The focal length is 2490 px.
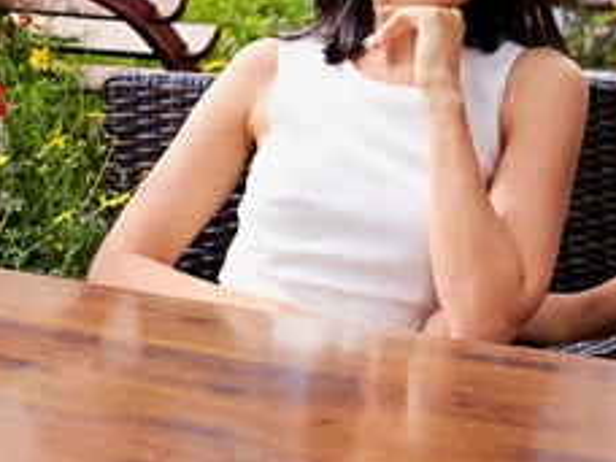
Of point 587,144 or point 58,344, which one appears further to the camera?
point 587,144

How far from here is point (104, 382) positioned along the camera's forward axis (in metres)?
2.13

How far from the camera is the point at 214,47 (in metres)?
3.92

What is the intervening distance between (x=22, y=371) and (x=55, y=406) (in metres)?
0.13

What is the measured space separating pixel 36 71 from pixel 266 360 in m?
1.73

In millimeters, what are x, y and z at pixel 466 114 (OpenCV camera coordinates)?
(179, -132, 2820)

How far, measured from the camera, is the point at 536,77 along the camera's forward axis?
2.92 meters

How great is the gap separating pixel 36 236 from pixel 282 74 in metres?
0.69

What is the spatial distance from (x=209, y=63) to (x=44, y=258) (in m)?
0.53

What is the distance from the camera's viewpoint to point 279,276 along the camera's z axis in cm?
295

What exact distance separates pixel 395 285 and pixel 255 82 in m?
0.34

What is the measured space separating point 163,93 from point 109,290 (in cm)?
98

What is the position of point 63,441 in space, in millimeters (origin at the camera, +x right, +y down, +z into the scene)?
(-188, 162, 1939)

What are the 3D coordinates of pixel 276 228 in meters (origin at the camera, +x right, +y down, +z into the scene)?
(-0.04, 0.00, 2.96)

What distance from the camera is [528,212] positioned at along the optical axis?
2.81 m

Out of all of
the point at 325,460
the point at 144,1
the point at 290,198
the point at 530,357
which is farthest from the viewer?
the point at 144,1

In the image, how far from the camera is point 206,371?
7.08ft

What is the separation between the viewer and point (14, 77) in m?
3.84

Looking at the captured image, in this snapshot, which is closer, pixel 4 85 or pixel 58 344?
pixel 58 344

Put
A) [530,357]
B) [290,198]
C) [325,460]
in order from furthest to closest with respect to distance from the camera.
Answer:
[290,198] > [530,357] > [325,460]

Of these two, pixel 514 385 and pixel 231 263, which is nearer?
pixel 514 385

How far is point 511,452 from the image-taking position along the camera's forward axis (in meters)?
1.89

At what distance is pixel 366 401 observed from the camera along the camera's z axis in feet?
6.74
